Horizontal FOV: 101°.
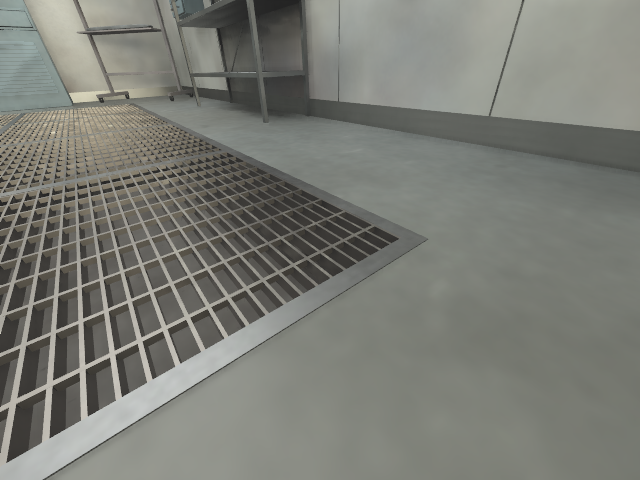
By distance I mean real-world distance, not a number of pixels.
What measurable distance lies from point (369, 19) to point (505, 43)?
724 millimetres

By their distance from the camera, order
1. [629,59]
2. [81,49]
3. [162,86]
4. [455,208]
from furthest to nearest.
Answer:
[162,86], [81,49], [629,59], [455,208]

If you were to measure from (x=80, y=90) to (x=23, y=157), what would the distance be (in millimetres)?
3478

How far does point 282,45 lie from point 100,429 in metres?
2.418

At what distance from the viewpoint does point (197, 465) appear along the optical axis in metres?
0.259

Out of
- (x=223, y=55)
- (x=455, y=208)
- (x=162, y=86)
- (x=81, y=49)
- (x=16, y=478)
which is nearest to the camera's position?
(x=16, y=478)

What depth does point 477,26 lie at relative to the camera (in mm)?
1057

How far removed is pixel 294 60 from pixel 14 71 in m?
3.334

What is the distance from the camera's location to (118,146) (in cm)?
143.9

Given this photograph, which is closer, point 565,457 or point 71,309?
point 565,457

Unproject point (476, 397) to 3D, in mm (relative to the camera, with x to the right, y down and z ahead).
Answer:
(179, 180, 303)

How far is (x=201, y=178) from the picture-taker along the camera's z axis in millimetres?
963

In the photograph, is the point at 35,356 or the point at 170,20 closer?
the point at 35,356

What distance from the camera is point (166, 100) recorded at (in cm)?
353.1

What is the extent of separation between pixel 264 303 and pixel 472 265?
76.7 cm

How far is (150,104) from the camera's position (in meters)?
3.158

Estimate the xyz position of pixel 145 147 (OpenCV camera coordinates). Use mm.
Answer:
(-891, -472, 1352)

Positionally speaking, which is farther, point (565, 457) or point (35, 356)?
point (35, 356)

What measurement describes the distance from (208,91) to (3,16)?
196.2 cm

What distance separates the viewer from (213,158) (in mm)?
1198

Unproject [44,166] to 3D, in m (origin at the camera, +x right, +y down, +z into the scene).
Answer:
(-1.202, -0.321, 1.155)

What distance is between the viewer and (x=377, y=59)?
1.446 meters

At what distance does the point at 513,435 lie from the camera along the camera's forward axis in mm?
271
